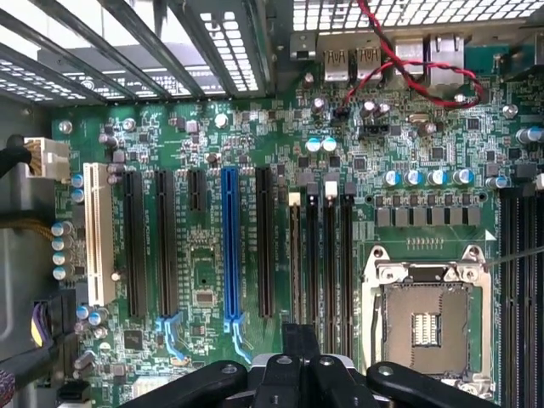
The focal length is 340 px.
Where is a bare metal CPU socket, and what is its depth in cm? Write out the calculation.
Pixel: (426, 314)
Edges: (384, 329), (466, 329)
Size in pixels = 466 − 384 = 82 px
Real size ≈ 4.8 cm
Distance = focal length × real size ÷ size in pixels = 340 × 4.8 ÷ 82 = 19.9 cm
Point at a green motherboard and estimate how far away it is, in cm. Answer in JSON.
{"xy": [409, 223], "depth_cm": 19.9}
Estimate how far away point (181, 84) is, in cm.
18.0
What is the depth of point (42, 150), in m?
0.188
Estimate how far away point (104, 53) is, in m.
0.138
